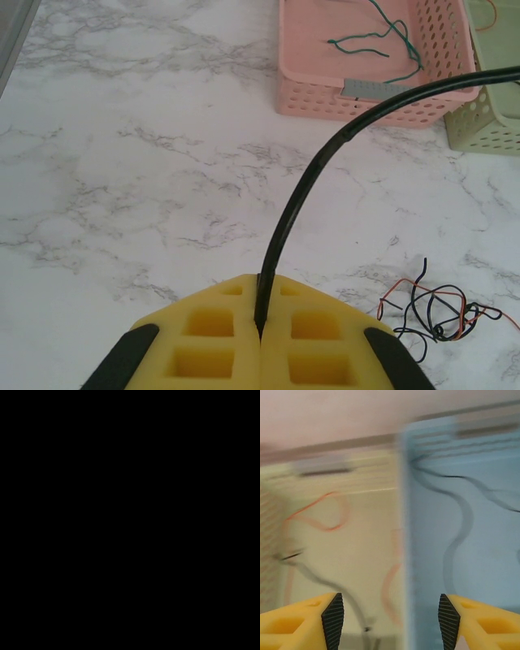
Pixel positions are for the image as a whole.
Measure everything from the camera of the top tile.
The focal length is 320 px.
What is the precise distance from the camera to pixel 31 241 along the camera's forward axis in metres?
0.316

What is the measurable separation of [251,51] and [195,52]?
0.074 meters

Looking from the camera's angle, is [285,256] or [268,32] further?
[268,32]

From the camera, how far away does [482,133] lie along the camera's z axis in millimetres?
346

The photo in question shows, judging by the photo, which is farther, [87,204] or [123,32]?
[123,32]

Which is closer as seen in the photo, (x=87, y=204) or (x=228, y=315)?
(x=228, y=315)

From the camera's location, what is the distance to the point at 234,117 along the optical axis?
0.384 meters

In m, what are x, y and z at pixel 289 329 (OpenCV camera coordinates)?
(0.006, 0.027, 0.064)

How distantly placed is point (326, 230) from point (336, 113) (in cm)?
13.8

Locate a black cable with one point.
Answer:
(301, 195)

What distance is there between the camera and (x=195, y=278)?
0.317 metres

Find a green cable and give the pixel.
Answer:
(399, 38)

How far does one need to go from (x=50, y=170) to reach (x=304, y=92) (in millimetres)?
287

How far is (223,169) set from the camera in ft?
1.179

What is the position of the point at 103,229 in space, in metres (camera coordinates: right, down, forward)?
(-0.160, 0.036, 0.326)

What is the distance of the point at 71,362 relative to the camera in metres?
0.284

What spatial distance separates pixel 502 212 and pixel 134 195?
424 mm

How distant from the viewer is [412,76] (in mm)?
421

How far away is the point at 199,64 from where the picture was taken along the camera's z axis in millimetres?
406
